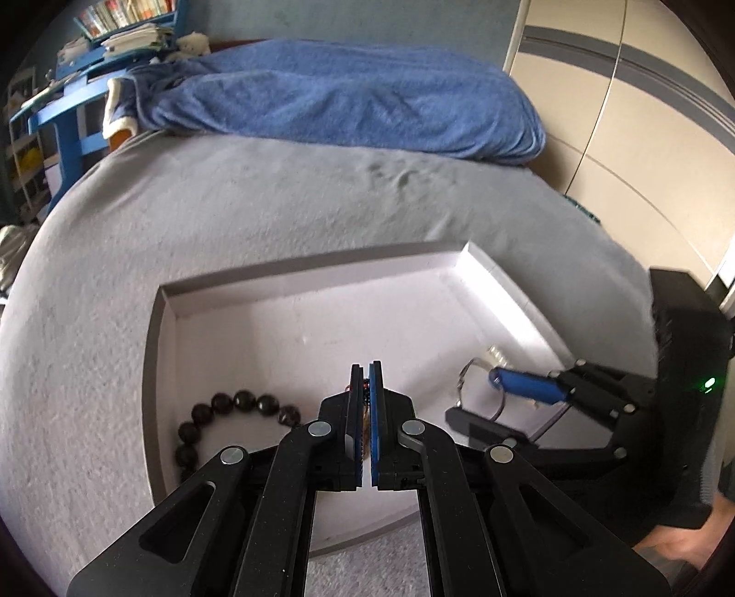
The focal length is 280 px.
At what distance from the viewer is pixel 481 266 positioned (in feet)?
0.886

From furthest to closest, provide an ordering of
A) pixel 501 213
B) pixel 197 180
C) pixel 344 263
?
1. pixel 501 213
2. pixel 197 180
3. pixel 344 263

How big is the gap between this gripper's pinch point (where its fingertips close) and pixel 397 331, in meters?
0.100

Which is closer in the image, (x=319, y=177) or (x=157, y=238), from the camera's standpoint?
(x=157, y=238)

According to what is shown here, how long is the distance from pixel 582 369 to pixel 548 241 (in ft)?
1.235

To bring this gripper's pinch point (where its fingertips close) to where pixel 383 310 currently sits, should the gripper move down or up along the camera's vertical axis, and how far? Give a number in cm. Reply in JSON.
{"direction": "up", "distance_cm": 2.9}

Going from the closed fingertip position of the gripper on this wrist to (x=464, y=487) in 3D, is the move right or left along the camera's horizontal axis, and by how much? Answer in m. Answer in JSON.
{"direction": "right", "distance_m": 0.023}

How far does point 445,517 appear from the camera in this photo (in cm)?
4.5

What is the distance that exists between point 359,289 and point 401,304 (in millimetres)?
40

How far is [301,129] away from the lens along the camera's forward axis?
0.618 meters

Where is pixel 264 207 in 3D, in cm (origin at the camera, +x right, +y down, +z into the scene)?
(-13.2, -12.3, 33.1)

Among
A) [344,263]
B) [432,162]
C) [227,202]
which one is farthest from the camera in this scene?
[432,162]

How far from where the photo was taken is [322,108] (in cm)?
60.5

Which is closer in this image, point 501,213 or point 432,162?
point 501,213

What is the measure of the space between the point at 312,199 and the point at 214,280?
8.54 inches

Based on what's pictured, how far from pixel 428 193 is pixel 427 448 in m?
0.456

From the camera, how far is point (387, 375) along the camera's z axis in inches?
7.73

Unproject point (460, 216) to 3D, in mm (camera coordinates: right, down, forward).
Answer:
(145, -137, 415)

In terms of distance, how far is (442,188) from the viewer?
49.1cm

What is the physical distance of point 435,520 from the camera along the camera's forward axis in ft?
0.151

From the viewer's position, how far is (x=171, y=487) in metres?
0.096

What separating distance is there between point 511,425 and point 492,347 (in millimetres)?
70

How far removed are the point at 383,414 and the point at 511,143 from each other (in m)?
0.922

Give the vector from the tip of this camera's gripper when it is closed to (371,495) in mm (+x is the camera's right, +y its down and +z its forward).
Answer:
(3, 75, 5)

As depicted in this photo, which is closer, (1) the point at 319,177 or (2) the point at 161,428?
(2) the point at 161,428

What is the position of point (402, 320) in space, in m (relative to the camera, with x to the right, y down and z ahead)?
(0.029, 0.014, 0.234)

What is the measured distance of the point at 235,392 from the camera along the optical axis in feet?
0.541
